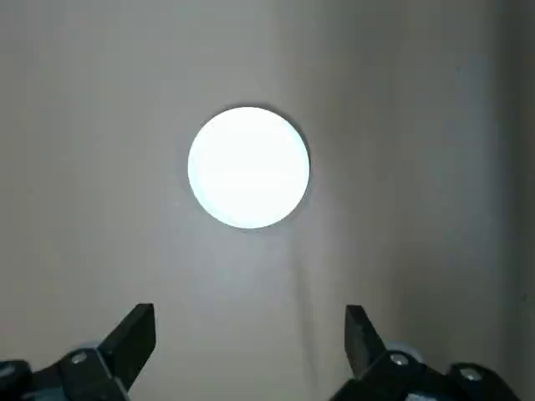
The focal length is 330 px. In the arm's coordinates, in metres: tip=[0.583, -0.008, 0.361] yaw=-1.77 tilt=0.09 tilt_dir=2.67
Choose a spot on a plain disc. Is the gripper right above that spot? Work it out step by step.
Plain disc: at (248, 167)
Where the gripper would land: (273, 188)
Error right in the image ≈ -0.037 m
Error up in the image ≈ 0.033 m
Image right, in the arm's axes = (cos(yaw), sin(yaw)) = (cos(-1.77), sin(-1.77)) = (-0.198, -0.980)
Image up, in the arm's axes = (-sin(yaw), cos(yaw)) = (0.980, -0.198)
Move = error right * image right + error up * image up = -0.037 * (-0.198, -0.980) + 0.033 * (0.980, -0.198) = (0.040, 0.030) m
New position = tip + move = (0.583, -0.008) + (0.040, 0.030) = (0.623, 0.022) m
Length of the move = sqrt(0.040^2 + 0.030^2) = 0.050 m
Lined up (within 0.02 m)? 0.050 >= 0.02, so no
